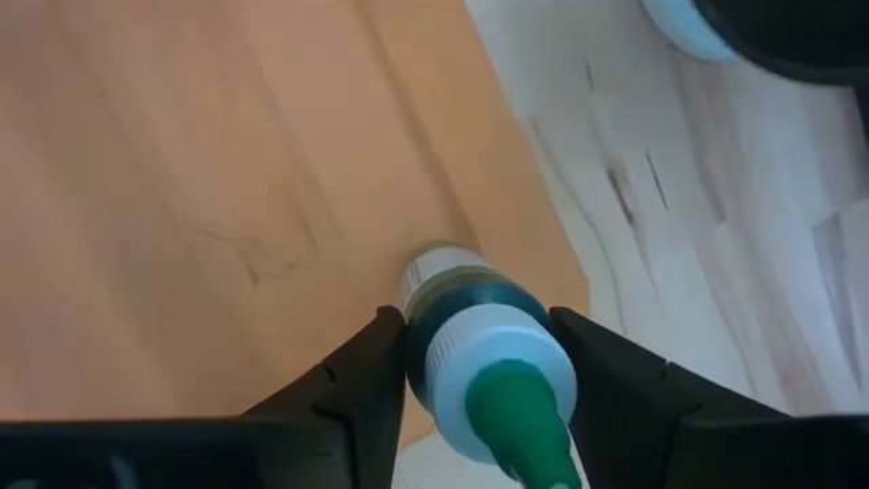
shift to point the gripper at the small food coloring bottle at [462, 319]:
5 millimetres to the left, 12 millimetres up
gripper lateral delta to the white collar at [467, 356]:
5 millimetres to the left
